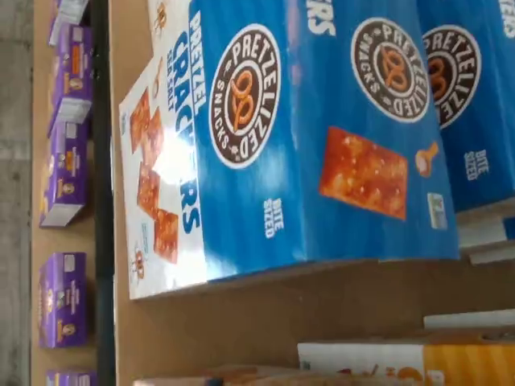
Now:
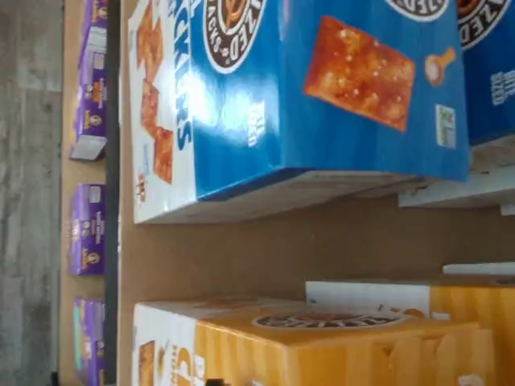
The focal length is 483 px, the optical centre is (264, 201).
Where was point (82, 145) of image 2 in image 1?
[54, 213]
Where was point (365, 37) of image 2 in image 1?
[365, 142]
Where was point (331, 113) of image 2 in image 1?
[343, 209]
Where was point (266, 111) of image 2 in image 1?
[284, 207]
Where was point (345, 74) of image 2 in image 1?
[352, 175]
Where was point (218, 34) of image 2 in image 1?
[225, 133]
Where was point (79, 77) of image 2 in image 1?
[50, 146]
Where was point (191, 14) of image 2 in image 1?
[195, 112]
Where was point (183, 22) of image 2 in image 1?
[186, 117]
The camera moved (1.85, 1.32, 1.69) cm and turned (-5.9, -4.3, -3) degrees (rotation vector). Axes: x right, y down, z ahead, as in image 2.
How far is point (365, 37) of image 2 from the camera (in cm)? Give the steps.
Match in image 1: (365, 142)
Lens distortion: small
Corrected for the turn = (365, 142) rotated by (5.9, 4.3, 3) degrees = (410, 96)
Parallax in y = 96 − 37 = 59 px
Pixels from centre = 96 − 201 = -105 px
Depth = (focal length × move down − pixels from centre × move ahead) ÷ parallax = (483 × 1.32 − (-105) × 1.69) ÷ 59 = (637.56 − (-177.45)) ÷ 59 = 815.01 ÷ 59 = 13.8 cm
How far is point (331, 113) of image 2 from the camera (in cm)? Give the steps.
Match in image 1: (343, 209)
Lens distortion: small
Corrected for the turn = (343, 209) rotated by (5.9, 4.3, 3) degrees = (382, 164)
Parallax in x = 382 − 331 = 51 px
Pixels from centre = 382 − 264 = 118 px
Depth = (focal length × move right − pixels from centre × move ahead) ÷ parallax = (483 × 1.85 − 118 × 1.69) ÷ 51 = (893.55 − 199.42) ÷ 51 = 694.13 ÷ 51 = 13.6 cm
